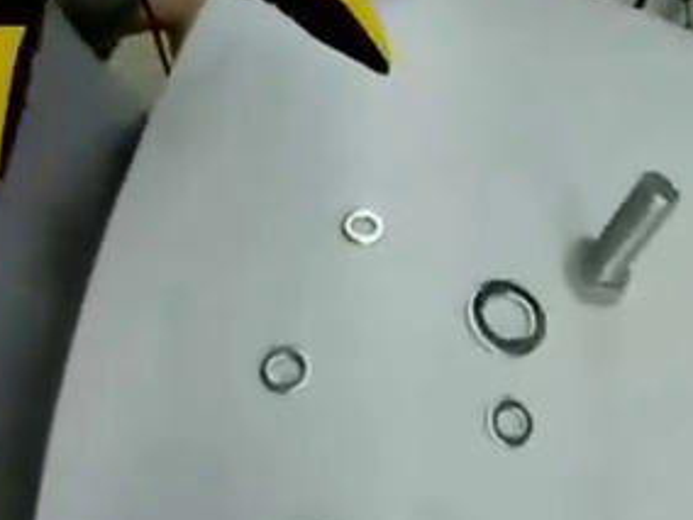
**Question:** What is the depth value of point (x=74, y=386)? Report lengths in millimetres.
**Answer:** around 178 mm

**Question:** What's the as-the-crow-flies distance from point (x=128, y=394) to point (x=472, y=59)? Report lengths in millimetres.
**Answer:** around 295 mm

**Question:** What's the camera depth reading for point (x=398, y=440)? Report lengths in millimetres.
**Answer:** around 177 mm

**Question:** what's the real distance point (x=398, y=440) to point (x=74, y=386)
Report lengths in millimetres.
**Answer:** around 127 mm

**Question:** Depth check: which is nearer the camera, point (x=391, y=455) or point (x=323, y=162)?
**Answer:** point (x=391, y=455)

